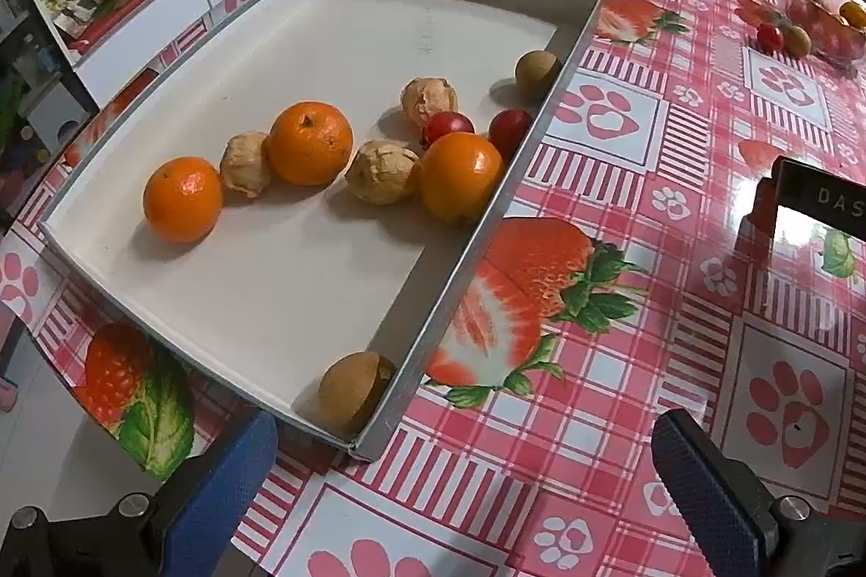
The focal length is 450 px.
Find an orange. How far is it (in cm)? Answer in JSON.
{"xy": [182, 193], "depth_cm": 16.2}
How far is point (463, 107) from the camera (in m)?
0.219
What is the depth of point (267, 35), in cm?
25.9
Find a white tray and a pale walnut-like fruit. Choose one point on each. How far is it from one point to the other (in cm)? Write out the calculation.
White tray: at (301, 279), depth: about 17.5 cm
Pale walnut-like fruit: at (382, 174), depth: about 17.0 cm
Difference in the image plane: about 5.3 cm
Depth difference = 17.5 - 17.0 = 0.5 cm
Total distance = sqrt(difference in the image plane^2 + depth difference^2) = sqrt(5.3^2 + 0.5^2) = 5.3 cm
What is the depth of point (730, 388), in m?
0.152
